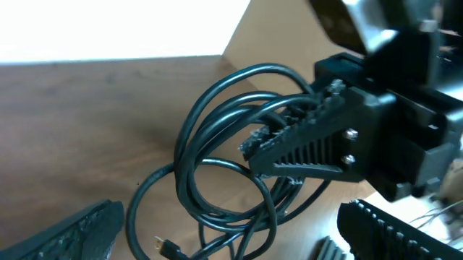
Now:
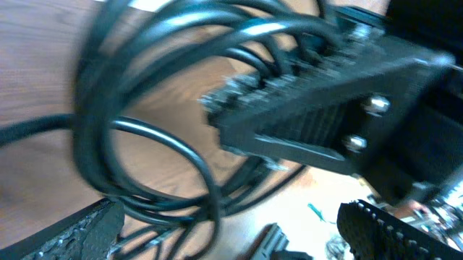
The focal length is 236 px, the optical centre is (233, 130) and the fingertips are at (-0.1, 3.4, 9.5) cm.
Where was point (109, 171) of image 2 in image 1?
[194, 198]
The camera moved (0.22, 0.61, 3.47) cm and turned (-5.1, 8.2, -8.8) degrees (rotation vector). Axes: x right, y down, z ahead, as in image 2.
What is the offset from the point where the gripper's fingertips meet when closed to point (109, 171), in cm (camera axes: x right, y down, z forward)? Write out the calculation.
In image 1: (194, 198)
Lens distortion: small
Without the rotation = (194, 198) rotated by (5.1, -8.2, 8.8) degrees = (151, 168)
Parallax in x = 151 - 109 = 42 px
Pixels from centre = 151 - 233 = -82 px
Depth = (focal length × move right - pixels from centre × move ahead) / parallax = (236 × 0.22 - (-82) × 3.47) / 42 = (51.92 - (-284.54)) / 42 = 336.46 / 42 = 8.0 cm
Right of the camera = (x - centre x) × depth / focal length = (109 - 233) × 8.0 / 236 = -4.2 cm
Down from the camera = (y - centre y) × depth / focal length = (171 - 130) × 8.0 / 236 = 1.4 cm
Offset = (right, down, depth) - fingertips = (-4.2, 1.4, 8.0) - (-0.1, 3.4, 9.5) = (-4.1, -2.0, -1.5) cm
Between the fingers? no
